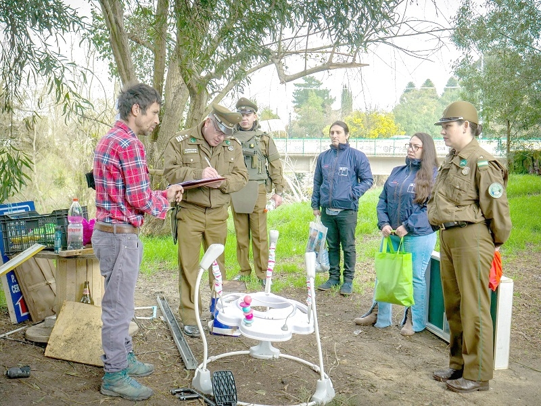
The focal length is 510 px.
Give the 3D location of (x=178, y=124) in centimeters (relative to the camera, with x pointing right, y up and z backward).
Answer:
(-168, 145, -934)

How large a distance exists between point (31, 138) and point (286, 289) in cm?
732

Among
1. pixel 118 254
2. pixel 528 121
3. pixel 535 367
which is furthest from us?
pixel 528 121

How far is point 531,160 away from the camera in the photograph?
23094 mm

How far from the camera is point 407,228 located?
484 cm

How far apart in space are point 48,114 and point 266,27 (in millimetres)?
7969

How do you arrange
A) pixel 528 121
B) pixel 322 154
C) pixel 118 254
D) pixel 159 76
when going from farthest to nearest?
pixel 528 121 → pixel 159 76 → pixel 322 154 → pixel 118 254

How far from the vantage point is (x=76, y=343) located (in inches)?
160

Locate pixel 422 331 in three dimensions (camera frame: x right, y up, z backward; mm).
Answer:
(1547, -1300, -5164)

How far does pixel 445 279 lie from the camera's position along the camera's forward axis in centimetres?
389

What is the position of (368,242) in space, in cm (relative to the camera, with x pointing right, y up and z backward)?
(190, -77, -990)

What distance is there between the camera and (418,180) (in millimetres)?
4832

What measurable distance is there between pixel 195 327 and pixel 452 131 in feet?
9.39

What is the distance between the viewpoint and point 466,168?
12.1 feet

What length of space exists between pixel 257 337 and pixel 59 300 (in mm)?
2013

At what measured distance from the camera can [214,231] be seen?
4.94 meters

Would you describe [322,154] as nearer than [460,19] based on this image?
No

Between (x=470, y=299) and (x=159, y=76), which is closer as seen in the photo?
(x=470, y=299)

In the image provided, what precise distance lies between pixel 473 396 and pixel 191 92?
243 inches

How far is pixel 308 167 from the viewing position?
27656 millimetres

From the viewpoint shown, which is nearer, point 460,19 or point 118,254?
point 118,254

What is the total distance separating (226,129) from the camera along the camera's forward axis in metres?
4.72

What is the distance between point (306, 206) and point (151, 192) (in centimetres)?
1093
